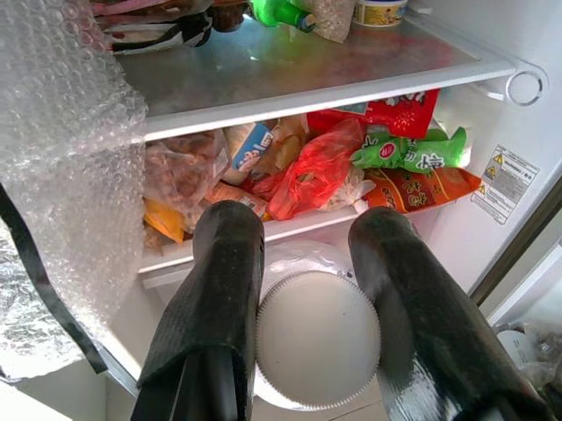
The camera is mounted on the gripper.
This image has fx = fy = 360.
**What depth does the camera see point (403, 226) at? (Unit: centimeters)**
8.9 cm

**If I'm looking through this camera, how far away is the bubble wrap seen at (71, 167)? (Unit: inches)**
10.1 in

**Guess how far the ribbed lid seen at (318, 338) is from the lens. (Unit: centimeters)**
7.4 cm

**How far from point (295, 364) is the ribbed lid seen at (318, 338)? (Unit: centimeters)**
0.7 cm

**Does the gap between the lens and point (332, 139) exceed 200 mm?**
yes

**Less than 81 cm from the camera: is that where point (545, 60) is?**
yes

